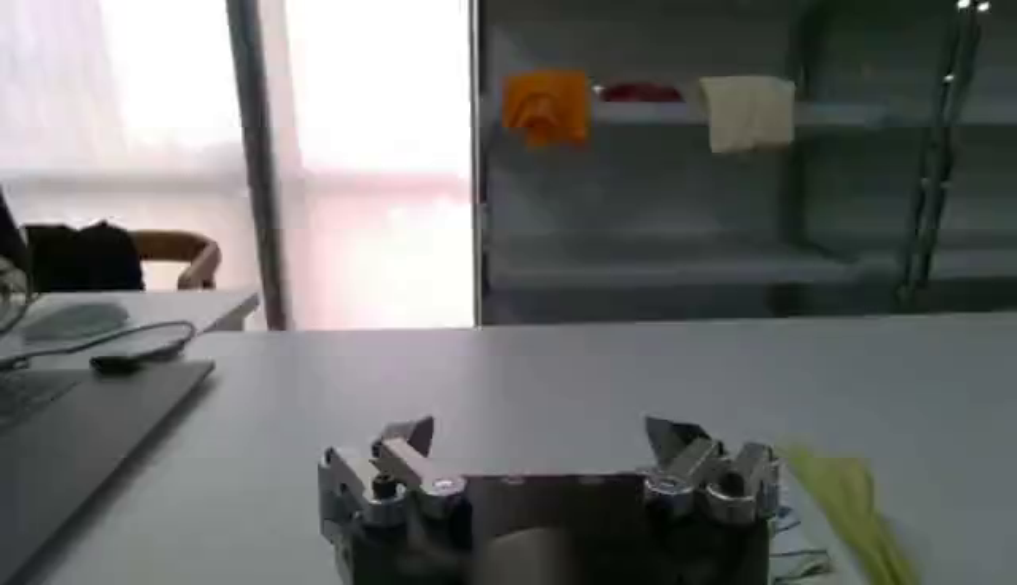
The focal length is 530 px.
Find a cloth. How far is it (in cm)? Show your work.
Location: (750, 100)
Edge pixels: (747, 77), (747, 150)
Size in the image = 150 - 77 = 73 px
Physical size ~ 15.5 cm
Distance from the camera = focal length * physical size / size in the image = 530 * 15.5 / 73 = 112.5 cm
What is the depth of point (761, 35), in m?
1.461
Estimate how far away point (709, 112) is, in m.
1.128
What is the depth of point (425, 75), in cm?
160.0
